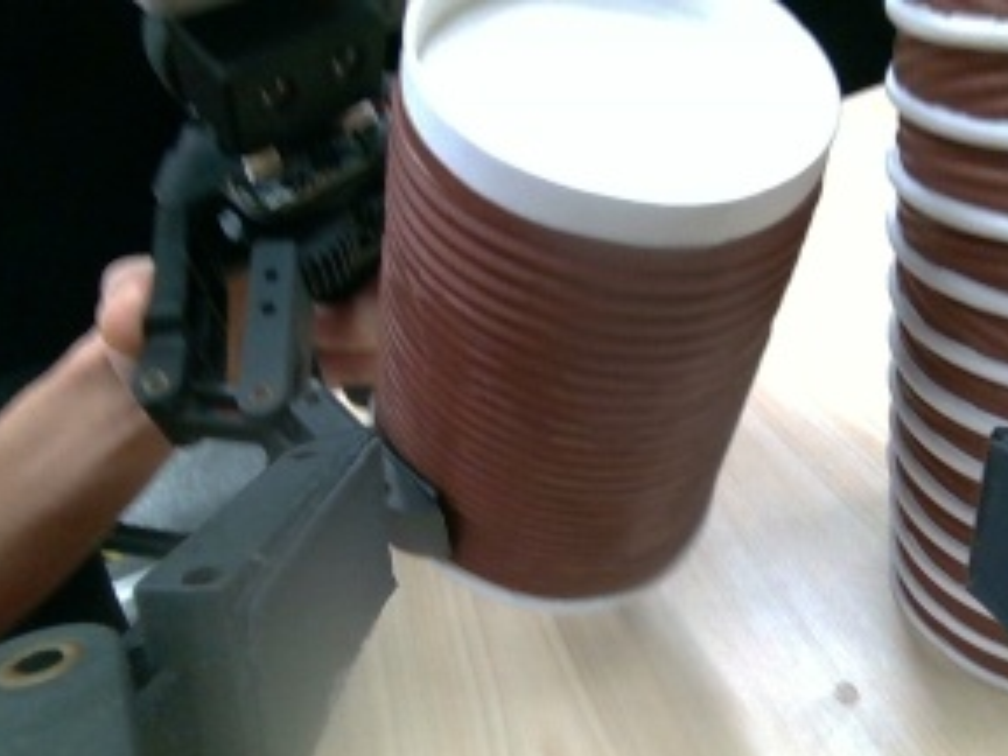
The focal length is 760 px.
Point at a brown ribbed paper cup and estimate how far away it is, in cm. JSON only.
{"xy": [614, 131], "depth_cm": 10.8}
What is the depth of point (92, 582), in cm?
41.0
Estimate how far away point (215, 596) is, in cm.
6.1
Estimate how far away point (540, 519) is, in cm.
14.5
